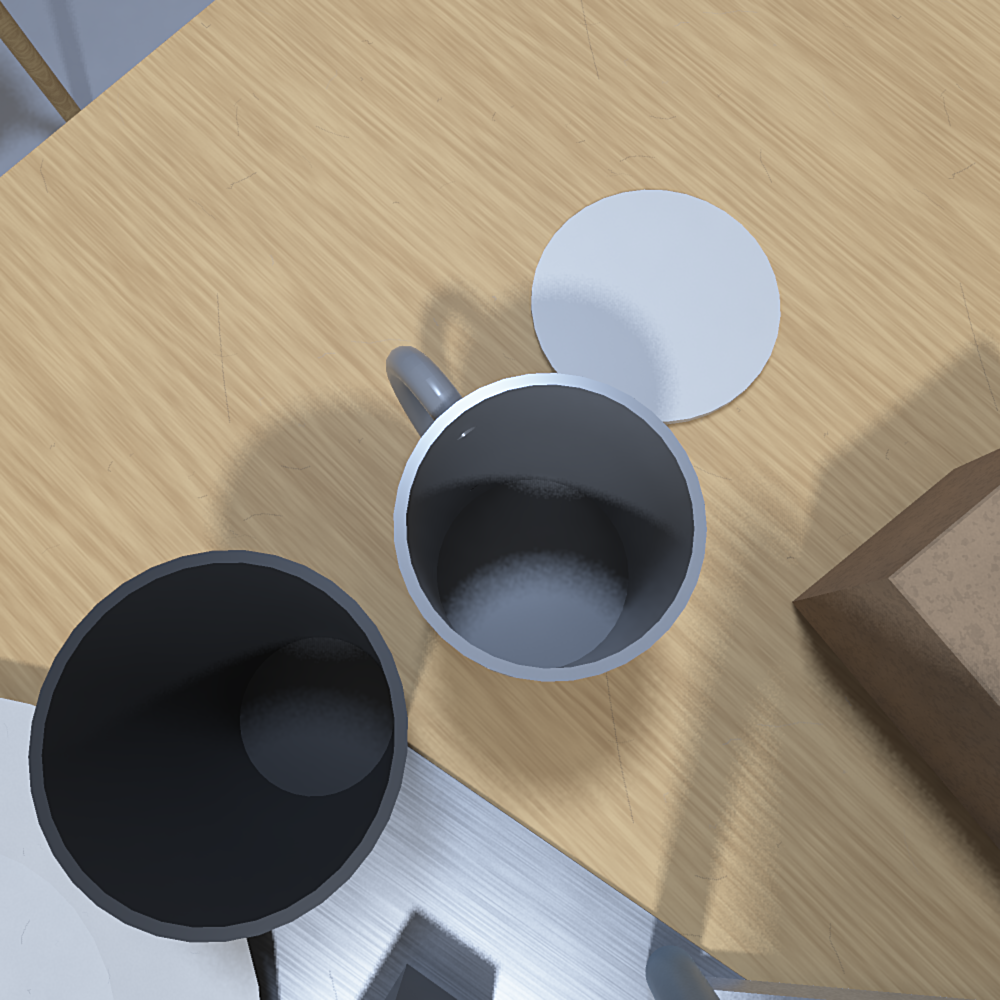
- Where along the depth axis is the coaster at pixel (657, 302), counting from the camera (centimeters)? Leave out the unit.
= 32.5
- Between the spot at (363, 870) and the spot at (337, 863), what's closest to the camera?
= spot at (337, 863)
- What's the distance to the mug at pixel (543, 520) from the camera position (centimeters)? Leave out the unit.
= 30.7
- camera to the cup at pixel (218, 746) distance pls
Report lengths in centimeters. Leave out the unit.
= 27.1
